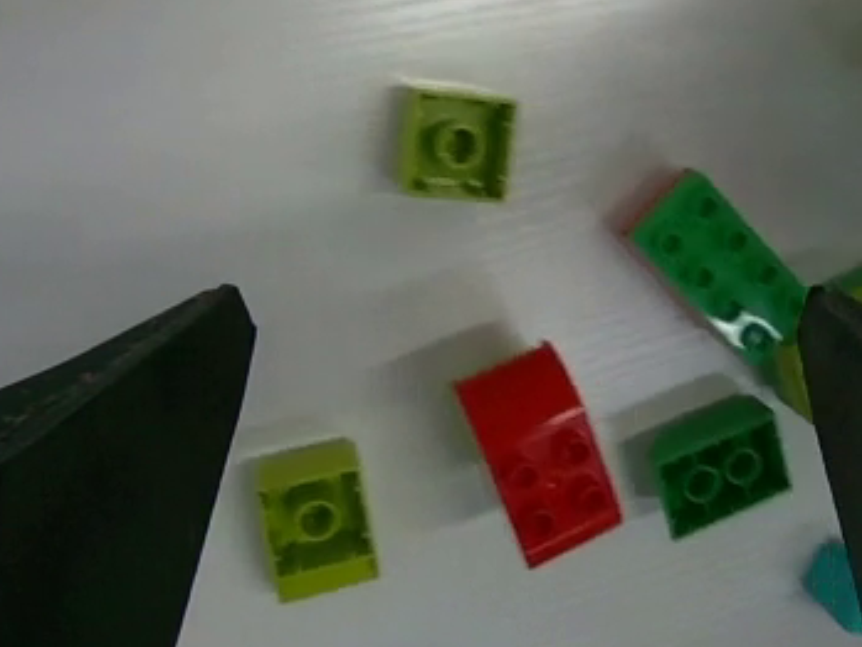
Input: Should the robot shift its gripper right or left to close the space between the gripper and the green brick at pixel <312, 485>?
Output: left
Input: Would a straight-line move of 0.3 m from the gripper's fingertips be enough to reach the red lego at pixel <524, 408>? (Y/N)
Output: Y
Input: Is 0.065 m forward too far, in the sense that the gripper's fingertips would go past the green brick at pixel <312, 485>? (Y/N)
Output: Y
